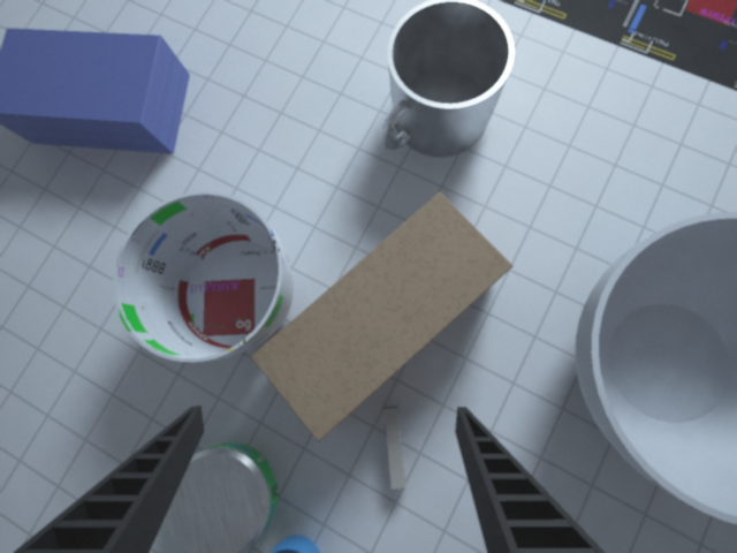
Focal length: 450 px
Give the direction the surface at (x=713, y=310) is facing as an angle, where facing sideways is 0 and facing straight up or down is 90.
50°
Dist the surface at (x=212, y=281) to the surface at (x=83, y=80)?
21.6 centimeters
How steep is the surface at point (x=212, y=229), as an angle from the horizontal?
79°
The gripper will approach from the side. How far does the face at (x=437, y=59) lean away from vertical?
2°
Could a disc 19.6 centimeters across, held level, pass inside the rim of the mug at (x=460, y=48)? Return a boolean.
false
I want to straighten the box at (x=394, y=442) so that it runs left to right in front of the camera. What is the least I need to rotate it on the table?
85°
